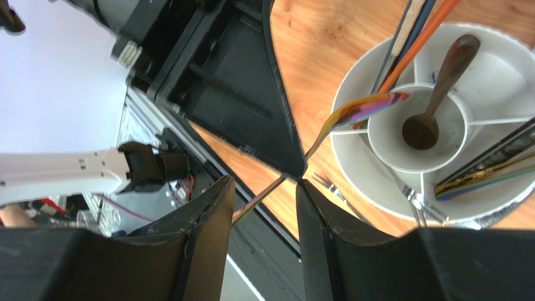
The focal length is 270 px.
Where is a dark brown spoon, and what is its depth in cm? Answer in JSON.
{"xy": [420, 126], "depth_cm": 23.5}
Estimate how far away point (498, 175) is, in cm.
19.2
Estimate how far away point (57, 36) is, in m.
0.530
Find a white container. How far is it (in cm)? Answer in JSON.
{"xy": [489, 105], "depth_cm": 24.9}
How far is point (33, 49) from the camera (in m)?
0.522
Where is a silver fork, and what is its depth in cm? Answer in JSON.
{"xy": [326, 183], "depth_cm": 36.9}
